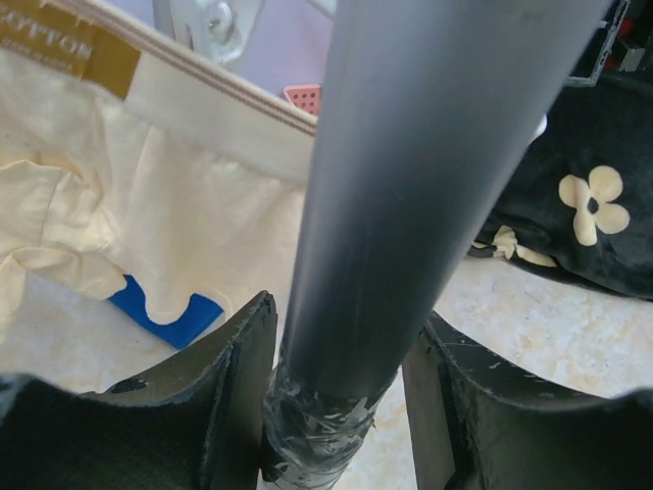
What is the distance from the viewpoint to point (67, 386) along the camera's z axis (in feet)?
1.412

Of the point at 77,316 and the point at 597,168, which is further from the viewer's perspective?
the point at 597,168

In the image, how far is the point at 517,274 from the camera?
622 millimetres

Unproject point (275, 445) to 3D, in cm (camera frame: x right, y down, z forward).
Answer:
(-1.3, 5.1, 11.2)

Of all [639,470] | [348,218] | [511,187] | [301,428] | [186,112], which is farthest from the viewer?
[511,187]

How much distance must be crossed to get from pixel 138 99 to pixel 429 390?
134 millimetres

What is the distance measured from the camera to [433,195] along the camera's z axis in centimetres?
6.1

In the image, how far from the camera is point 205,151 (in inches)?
6.87

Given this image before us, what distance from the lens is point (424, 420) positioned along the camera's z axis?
0.098 m

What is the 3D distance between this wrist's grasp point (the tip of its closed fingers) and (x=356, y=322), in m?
0.070

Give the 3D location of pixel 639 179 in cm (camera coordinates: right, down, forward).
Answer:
(39.4, -8.3, 54.1)

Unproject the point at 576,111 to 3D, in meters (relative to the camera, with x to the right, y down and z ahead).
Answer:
(0.325, -0.173, 0.560)

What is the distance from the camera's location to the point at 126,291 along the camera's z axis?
482 millimetres

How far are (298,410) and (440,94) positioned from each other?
7.7 centimetres

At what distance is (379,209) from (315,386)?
47mm

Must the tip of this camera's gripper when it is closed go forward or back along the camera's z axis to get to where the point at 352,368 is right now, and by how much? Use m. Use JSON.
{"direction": "back", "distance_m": 0.061}

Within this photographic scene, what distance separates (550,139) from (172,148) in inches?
21.55

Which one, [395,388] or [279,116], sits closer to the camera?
[279,116]

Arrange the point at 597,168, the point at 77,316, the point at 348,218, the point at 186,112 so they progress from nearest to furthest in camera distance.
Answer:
the point at 348,218 < the point at 186,112 < the point at 77,316 < the point at 597,168

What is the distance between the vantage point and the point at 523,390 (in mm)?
69

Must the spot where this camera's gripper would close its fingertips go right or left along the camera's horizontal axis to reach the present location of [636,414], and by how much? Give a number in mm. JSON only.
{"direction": "right", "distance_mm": 20}

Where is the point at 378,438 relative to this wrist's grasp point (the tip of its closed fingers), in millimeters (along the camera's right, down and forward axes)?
(49, 176, 294)

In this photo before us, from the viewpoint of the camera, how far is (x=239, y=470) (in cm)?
9.4

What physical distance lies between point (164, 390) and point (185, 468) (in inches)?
0.51

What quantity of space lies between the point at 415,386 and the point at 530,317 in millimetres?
530

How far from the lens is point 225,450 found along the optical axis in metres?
0.082
